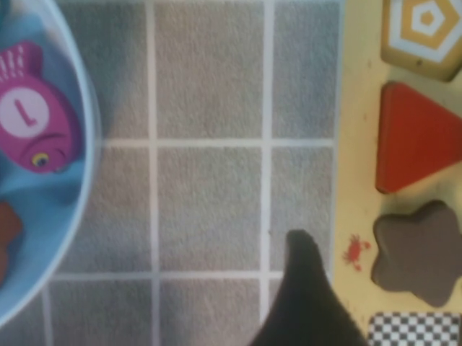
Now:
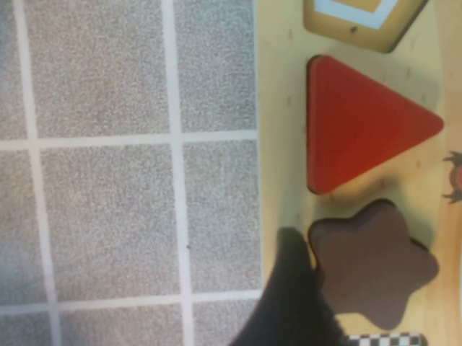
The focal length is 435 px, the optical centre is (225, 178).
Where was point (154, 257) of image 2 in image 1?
[240, 240]
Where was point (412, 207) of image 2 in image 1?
[459, 211]
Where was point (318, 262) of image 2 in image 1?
[381, 249]
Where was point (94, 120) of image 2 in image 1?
[202, 126]
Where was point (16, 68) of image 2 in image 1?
[144, 81]
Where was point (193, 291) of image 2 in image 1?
[271, 269]
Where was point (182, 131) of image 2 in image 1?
[272, 138]
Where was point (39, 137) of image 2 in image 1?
[157, 137]
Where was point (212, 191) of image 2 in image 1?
[292, 187]
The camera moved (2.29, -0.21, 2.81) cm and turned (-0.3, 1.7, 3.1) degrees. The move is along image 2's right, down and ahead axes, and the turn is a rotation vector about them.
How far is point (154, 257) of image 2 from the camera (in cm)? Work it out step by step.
In image 1: (240, 240)
Lens distortion: small
With the camera's turn undone = (240, 240) rotated by (0.3, -1.7, -3.1) degrees = (230, 237)
Parallax in x = 230 - 154 = 76 px
Pixels from centre = 230 - 225 = 5 px
Depth = (focal length · move right - pixels from centre · move ahead) / parallax = (435 · 2.29 - 5 · 2.81) / 76 = (996.15 - 14.05) / 76 = 982.1 / 76 = 12.9 cm
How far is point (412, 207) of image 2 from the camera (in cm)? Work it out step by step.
In image 1: (459, 211)
Lens distortion: small
With the camera's turn undone = (459, 211) rotated by (0.3, -1.7, -3.1) degrees = (444, 196)
Parallax in x = 444 - 412 = 32 px
Pixels from centre = 444 - 225 = 219 px
Depth = (focal length · move right - pixels from centre · move ahead) / parallax = (435 · 2.29 - 219 · 2.81) / 32 = (996.15 - 615.39) / 32 = 380.76 / 32 = 11.9 cm
